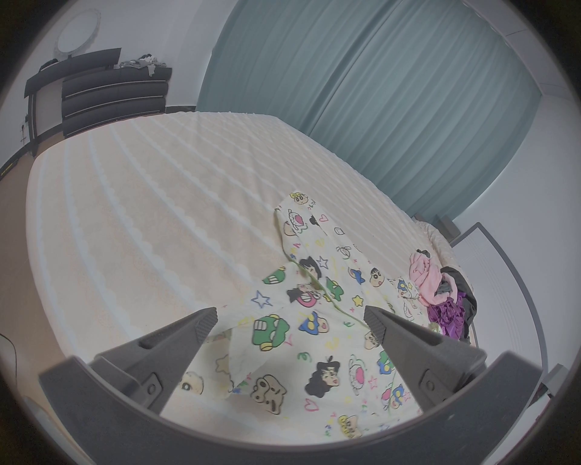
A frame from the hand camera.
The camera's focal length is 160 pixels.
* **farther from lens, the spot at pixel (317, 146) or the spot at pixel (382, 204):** the spot at pixel (317, 146)
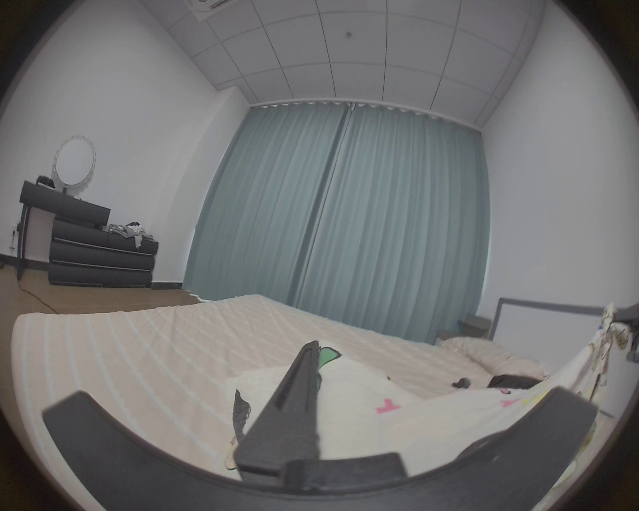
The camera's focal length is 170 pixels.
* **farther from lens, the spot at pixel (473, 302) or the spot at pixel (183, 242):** the spot at pixel (183, 242)
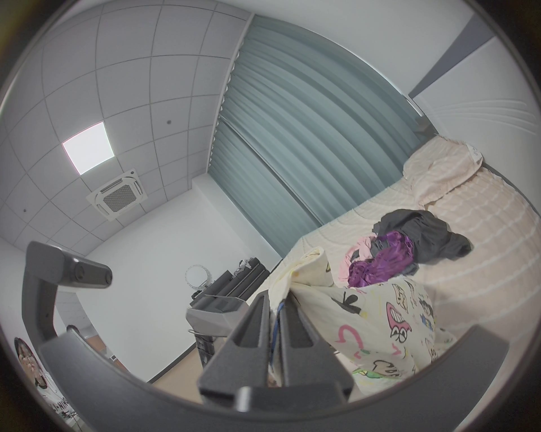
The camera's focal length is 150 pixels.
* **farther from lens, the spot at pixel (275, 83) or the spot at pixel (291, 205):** the spot at pixel (291, 205)
